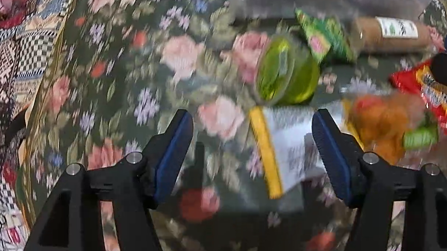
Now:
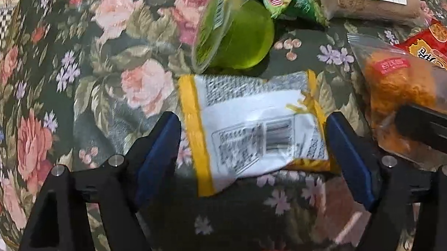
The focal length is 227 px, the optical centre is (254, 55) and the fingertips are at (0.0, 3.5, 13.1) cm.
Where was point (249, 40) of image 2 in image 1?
[304, 81]
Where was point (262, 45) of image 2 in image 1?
[311, 83]
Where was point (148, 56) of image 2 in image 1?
[219, 93]
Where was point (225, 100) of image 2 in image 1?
[290, 126]
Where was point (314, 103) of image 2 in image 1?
[350, 124]
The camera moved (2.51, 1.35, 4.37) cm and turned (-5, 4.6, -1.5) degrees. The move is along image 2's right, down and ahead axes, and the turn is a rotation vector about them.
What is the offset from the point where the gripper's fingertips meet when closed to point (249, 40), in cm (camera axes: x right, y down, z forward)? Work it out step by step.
Match in image 1: (304, 81)
Lens distortion: small
Corrected for the turn = (304, 81) rotated by (5, -4.6, 1.5) degrees = (284, 62)
Disparity in x = 284 - 249 = 35 px
Pixels from centre = 284 - 254 = 30 px
Depth = (focal length * move right - pixels from centre * move ahead) / disparity = (227 * 2.51 - 30 * 4.37) / 35 = (569.77 - 131.1) / 35 = 438.67 / 35 = 12.5 cm
Right of the camera = (x - centre x) * depth / focal length = (249 - 254) * 12.5 / 227 = -0.3 cm
Down from the camera = (y - centre y) * depth / focal length = (40 - 55) * 12.5 / 227 = -0.8 cm
Offset = (right, down, depth) - fingertips = (-0.3, -0.8, 12.5) - (0.0, 3.5, 13.1) = (-0.3, -4.3, -0.6) cm
Would closing now pinch that exact spot? no
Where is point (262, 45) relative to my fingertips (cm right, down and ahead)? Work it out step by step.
Match in image 1: (311, 83)
Lens distortion: small
Corrected for the turn = (311, 83) rotated by (5, -4.6, 1.5) degrees = (291, 64)
Disparity in x = 291 - 262 = 29 px
Pixels from centre = 291 - 254 = 37 px
Depth = (focal length * move right - pixels from centre * move ahead) / disparity = (227 * 2.51 - 37 * 4.37) / 29 = (569.77 - 161.69) / 29 = 408.08 / 29 = 14.1 cm
Right of the camera = (x - centre x) * depth / focal length = (262 - 254) * 14.1 / 227 = 0.5 cm
Down from the camera = (y - centre y) * depth / focal length = (45 - 55) * 14.1 / 227 = -0.6 cm
Offset = (right, down, depth) - fingertips = (0.5, -0.6, 14.1) - (0.0, 3.5, 13.1) = (0.5, -4.1, 1.0) cm
Would closing now pinch that exact spot? no
